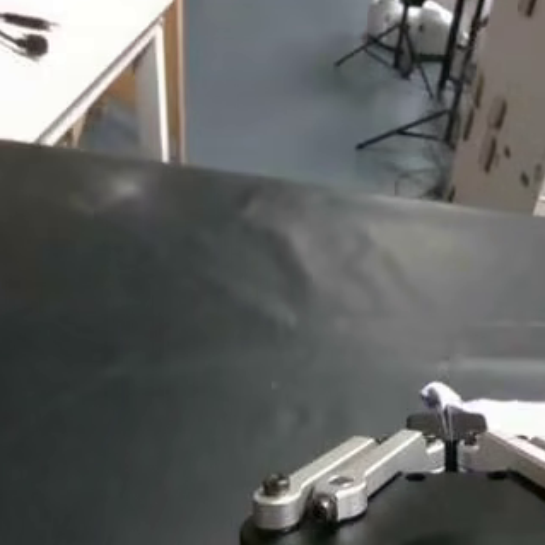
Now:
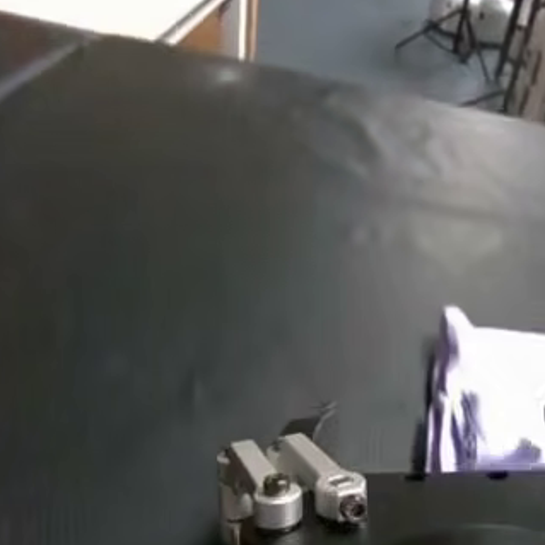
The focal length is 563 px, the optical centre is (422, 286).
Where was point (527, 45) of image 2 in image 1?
[468, 62]
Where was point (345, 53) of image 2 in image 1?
[283, 73]
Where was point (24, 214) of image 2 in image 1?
out of view
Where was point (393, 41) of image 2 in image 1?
[332, 59]
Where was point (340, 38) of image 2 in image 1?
[277, 57]
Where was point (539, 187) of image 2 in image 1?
[492, 303]
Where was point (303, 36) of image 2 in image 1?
[238, 57]
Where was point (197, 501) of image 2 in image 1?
out of view
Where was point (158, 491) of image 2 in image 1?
out of view
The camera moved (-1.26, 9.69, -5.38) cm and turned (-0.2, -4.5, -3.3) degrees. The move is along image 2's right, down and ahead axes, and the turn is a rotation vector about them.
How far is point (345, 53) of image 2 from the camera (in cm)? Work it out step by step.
In image 1: (283, 73)
Lens distortion: small
Corrected for the turn = (283, 73) rotated by (0.2, 4.5, 3.3) degrees = (341, 68)
Disparity in y = 68 - 53 = 15 px
Pixels from centre = 68 - 286 = -218 px
Depth = (focal length · move down - pixels from centre · move ahead) / disparity = (563 · 9.69 - (-218) · (-5.38)) / 15 = (5455.47 - 1172.84) / 15 = 4282.63 / 15 = 285.5 cm
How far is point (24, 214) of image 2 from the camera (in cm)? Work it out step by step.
In image 1: out of view, so can't triangulate
Depth by eye ≈ 30.8 cm
